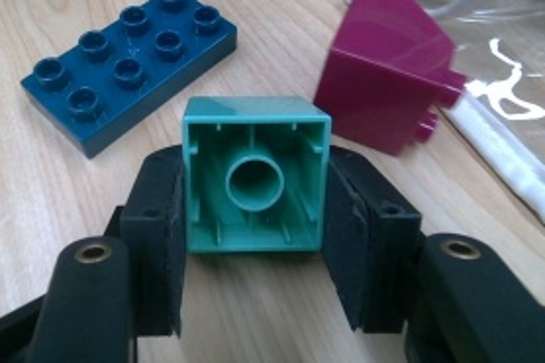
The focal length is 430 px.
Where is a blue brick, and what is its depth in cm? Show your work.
Location: (97, 87)
Endpoints: (51, 120), (203, 5)
Span in the image = sqrt((203 - 51)**2 + (120 - 5)**2) = 191 px
True span ~ 5.9 cm
Distance = focal length * true span / span in the image = 430 * 5.9 / 191 = 13.3 cm
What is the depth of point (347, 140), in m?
0.127
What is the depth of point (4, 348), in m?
0.060
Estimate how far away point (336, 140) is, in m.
0.128
